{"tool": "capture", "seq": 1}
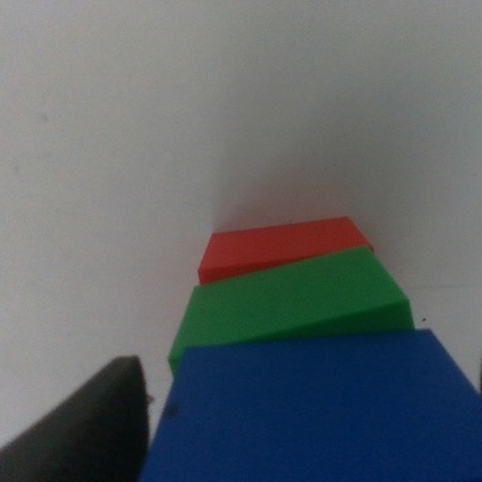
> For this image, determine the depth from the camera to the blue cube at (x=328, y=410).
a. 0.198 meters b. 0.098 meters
b
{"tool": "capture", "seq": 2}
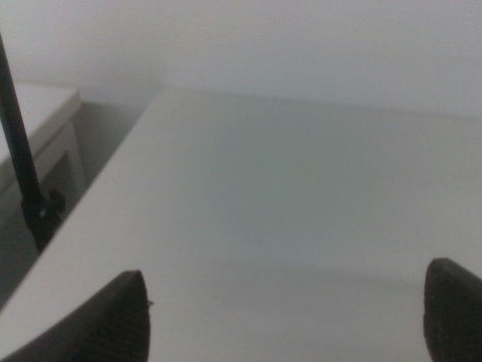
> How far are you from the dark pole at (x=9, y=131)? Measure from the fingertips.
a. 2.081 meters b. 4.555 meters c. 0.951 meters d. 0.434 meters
d
